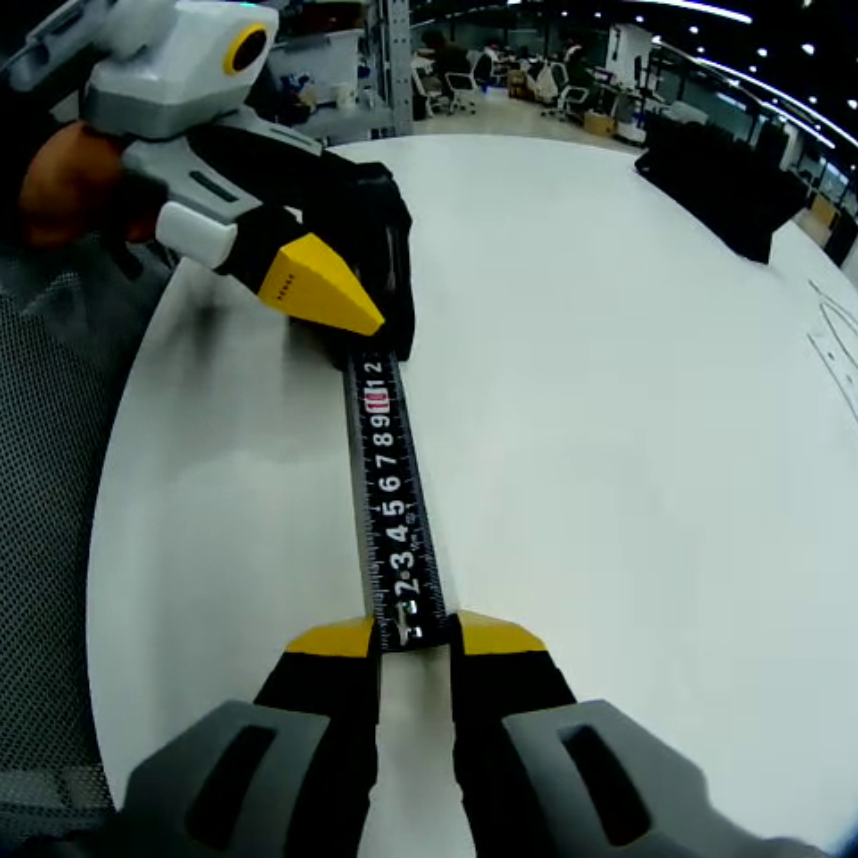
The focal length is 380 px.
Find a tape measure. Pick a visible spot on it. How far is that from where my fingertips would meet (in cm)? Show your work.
Where the fingertips would meet: at (416, 613), depth ≈ 12.5 cm
Tape measure: at (399, 563), depth ≈ 12.3 cm
Ahead = object depth - fingertip depth = 12.3 - 12.5 = -0.2 cm
Right of the fingertips ≈ -0.6 cm
Down from the fingertips ≈ -2.0 cm
Total distance = √(ahead² + right² + down²) = √((-0.2)² + (-0.6)² + (-2.0)²) = 2.1 cm
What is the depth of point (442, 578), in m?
0.13
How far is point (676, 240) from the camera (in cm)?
25.9
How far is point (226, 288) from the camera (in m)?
0.23
